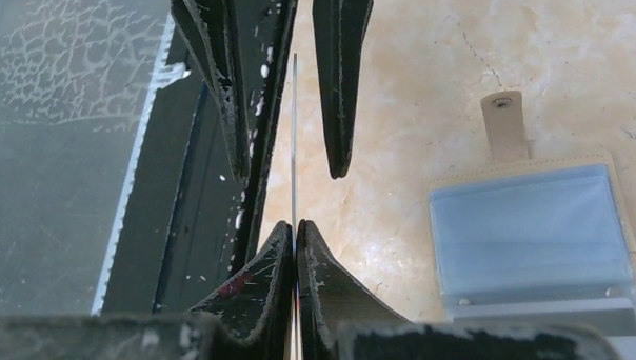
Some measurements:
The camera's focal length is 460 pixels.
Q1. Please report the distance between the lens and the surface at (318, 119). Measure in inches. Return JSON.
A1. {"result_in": 13.5}

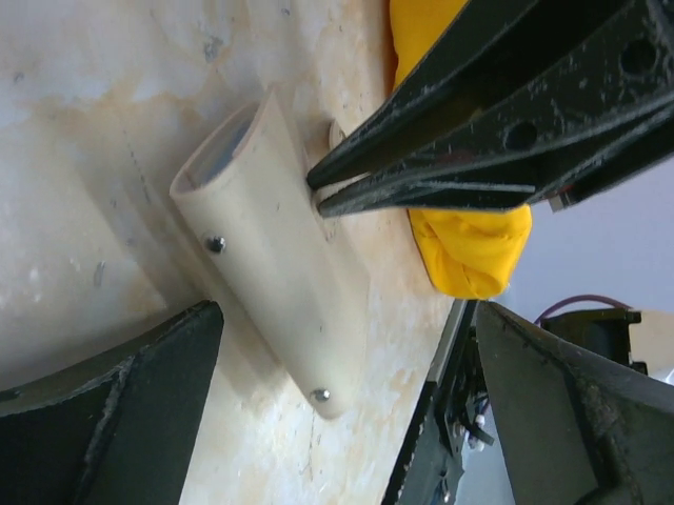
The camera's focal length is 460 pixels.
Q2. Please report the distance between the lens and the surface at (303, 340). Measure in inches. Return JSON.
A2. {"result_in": 6.0}

